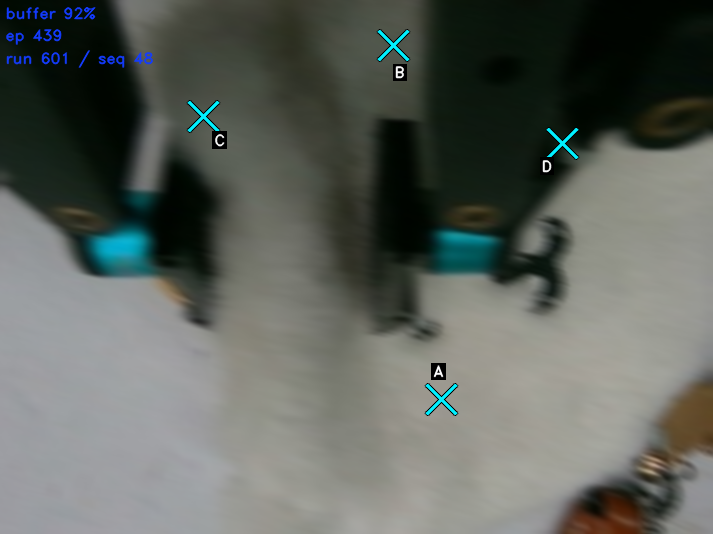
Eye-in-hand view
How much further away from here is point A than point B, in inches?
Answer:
It's 1.6 in farther away.
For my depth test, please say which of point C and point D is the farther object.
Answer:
Point C, I'd say.
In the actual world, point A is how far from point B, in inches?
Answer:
approx 3.6 in
